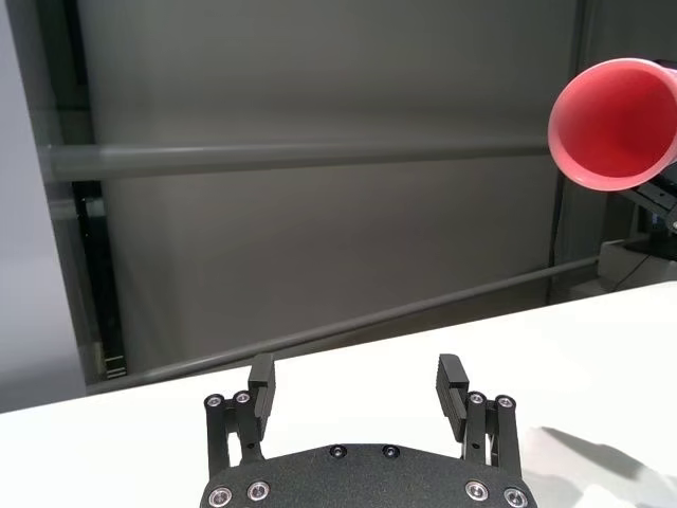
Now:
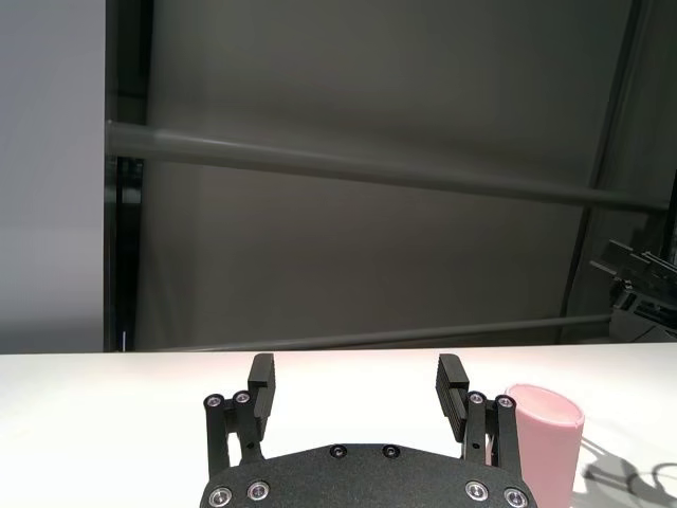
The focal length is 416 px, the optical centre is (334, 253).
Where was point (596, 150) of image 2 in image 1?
hidden
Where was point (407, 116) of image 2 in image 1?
[369, 88]
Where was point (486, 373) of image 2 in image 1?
[482, 352]
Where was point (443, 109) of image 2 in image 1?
[405, 74]
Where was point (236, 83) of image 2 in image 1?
[183, 80]
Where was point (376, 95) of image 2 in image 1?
[333, 71]
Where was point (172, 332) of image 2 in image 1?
[163, 347]
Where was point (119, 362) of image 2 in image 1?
[101, 405]
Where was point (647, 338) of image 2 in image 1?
[636, 275]
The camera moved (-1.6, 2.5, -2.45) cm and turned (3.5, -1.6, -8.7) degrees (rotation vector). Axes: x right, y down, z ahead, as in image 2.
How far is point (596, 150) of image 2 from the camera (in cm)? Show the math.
In image 1: hidden, so can't triangulate
Depth by eye ≈ 131.5 cm
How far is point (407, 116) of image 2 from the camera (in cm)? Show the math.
In image 1: (369, 88)
Lens distortion: small
Corrected for the turn = (369, 88) rotated by (-3.5, 1.6, 8.7) degrees = (402, 124)
Shift in y = 124 − 116 = 8 px, too small to triangulate
Depth by eye ≈ 100.6 cm
